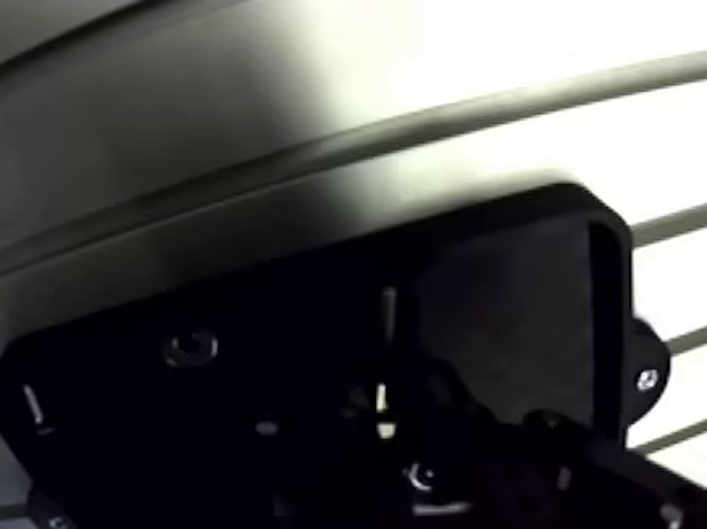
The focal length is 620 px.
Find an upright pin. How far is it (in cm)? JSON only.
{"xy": [388, 315], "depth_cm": 17.2}
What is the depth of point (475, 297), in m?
0.176
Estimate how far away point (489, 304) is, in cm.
17.7
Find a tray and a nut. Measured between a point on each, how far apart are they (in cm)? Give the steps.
Tray: at (560, 274), depth ≈ 17.1 cm
Nut: at (189, 347), depth ≈ 18.3 cm
Offset across the image ≈ 11.3 cm
Depth offset = 18.3 − 17.1 = 1.2 cm
Distance = √(offset across the image² + depth offset²) = √(11.3² + 1.2²) = 11.4 cm
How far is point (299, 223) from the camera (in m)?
0.170
